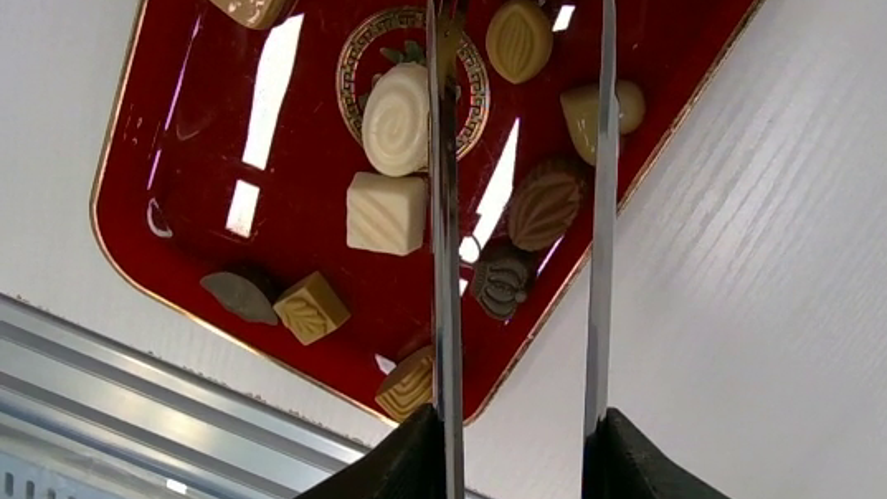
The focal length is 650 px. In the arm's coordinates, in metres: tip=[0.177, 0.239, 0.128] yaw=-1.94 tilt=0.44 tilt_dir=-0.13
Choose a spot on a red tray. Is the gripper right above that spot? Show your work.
Red tray: pixel (174, 164)
Spot straight below the gripper: (553, 276)
Gap right in the picture ~ -0.147 m
Gap up in the picture ~ 0.035 m
Picture right, in the arm's axes = (cos(yaw), sin(yaw)) = (cos(-1.94), sin(-1.94)) = (-0.361, -0.933)
Picture up, in the arm's axes = (-sin(yaw), cos(yaw)) = (0.933, -0.361)
Move = gap right * picture right + gap up * picture up = -0.147 * (-0.361, -0.933) + 0.035 * (0.933, -0.361) = (0.086, 0.125) m
New position = tip + move = (0.177, 0.239) + (0.086, 0.125) = (0.263, 0.364) m
Distance to move = sqrt(0.086**2 + 0.125**2) = 0.152 m
Lined up (within 0.02 m)? 0.152 >= 0.02, so no
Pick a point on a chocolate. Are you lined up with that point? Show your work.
Chocolate: pixel (545, 205)
Spot straight below the gripper: (553, 276)
Gap right in the picture ~ -0.003 m
Gap up in the picture ~ 0.027 m
Picture right, in the arm's axes = (cos(yaw), sin(yaw)) = (cos(-1.94), sin(-1.94)) = (-0.361, -0.933)
Picture up, in the arm's axes = (-sin(yaw), cos(yaw)) = (0.933, -0.361)
Move = gap right * picture right + gap up * picture up = -0.003 * (-0.361, -0.933) + 0.027 * (0.933, -0.361) = (0.026, -0.007) m
New position = tip + move = (0.177, 0.239) + (0.026, -0.007) = (0.203, 0.232) m
Distance to move = sqrt(0.026**2 + (-0.007)**2) = 0.027 m
Lined up (within 0.02 m)? 0.027 >= 0.02, so no
